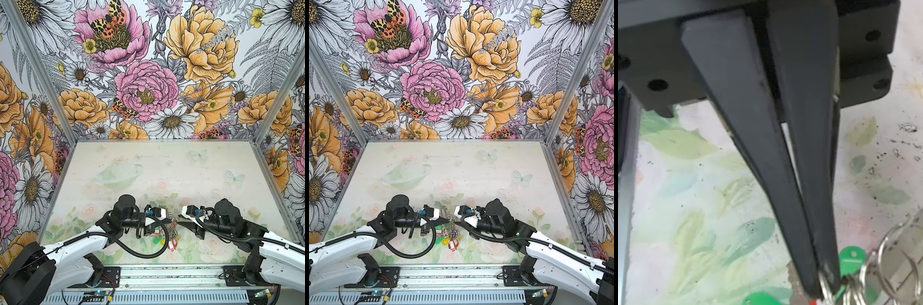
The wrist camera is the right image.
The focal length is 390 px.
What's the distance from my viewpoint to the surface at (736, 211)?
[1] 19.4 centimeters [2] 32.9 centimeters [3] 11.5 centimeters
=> 2
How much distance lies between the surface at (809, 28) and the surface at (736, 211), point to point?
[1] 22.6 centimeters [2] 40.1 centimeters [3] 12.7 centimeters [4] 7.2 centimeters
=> 1
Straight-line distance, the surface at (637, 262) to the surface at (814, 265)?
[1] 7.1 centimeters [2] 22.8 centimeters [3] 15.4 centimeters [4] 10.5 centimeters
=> 2
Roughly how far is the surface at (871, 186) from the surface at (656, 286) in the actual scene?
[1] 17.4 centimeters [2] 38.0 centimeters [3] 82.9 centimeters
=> 1
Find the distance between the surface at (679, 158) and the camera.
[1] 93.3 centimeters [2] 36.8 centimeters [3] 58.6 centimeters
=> 2
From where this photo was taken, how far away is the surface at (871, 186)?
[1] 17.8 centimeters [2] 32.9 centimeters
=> 2
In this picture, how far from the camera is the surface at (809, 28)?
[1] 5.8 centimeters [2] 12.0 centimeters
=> 2
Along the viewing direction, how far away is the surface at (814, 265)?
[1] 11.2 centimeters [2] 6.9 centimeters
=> 1
